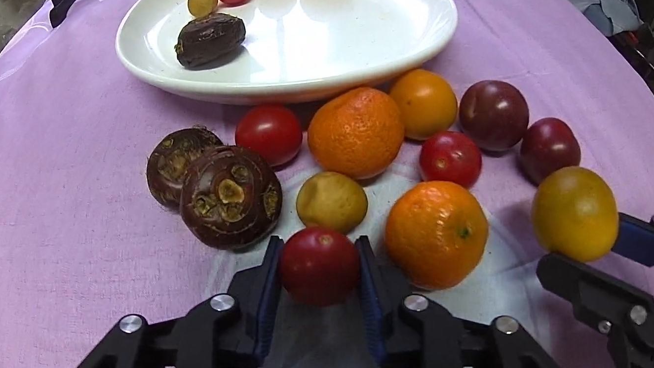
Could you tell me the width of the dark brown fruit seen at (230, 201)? Roughly 4.1 cm.
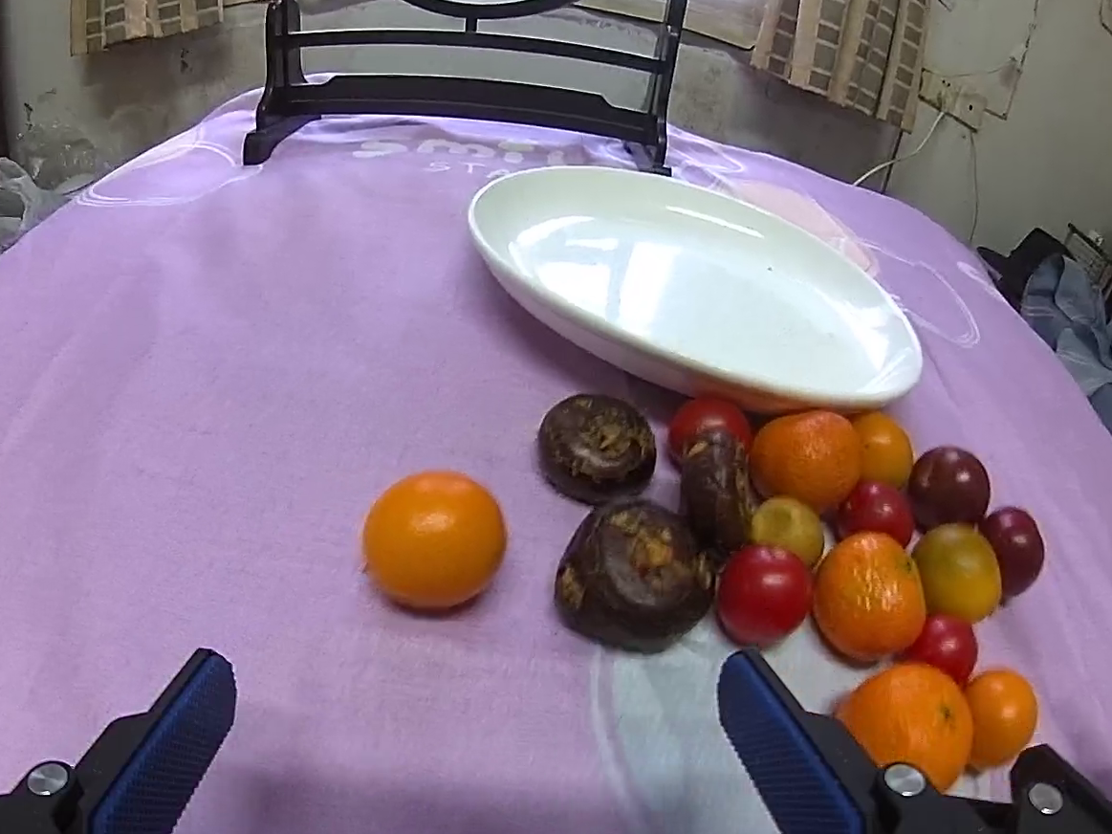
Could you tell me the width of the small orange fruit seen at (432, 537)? Roughly 3.8 cm.
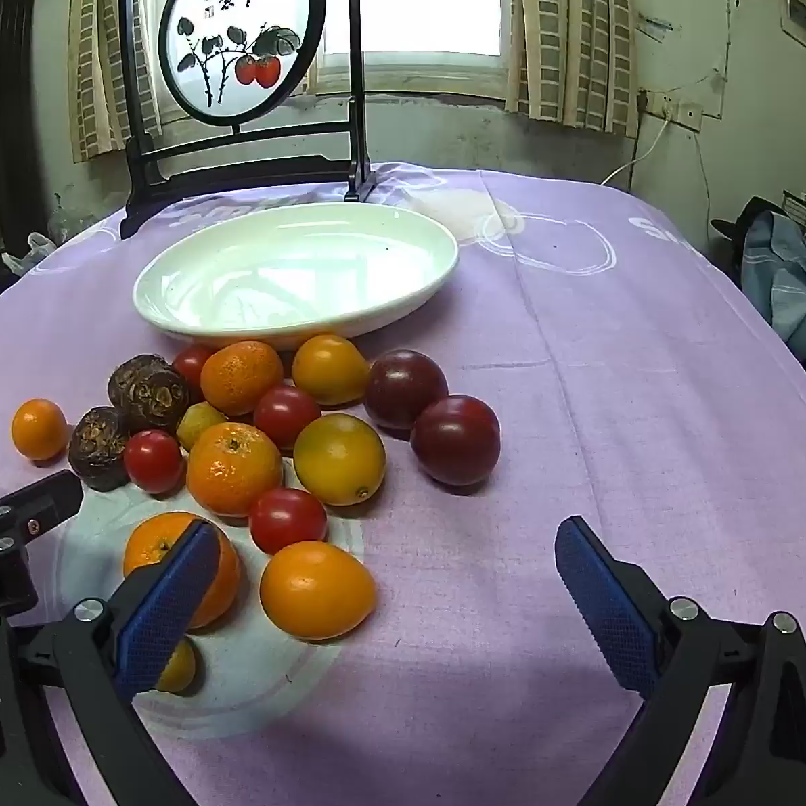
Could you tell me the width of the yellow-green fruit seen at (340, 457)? Roughly 3.8 cm.
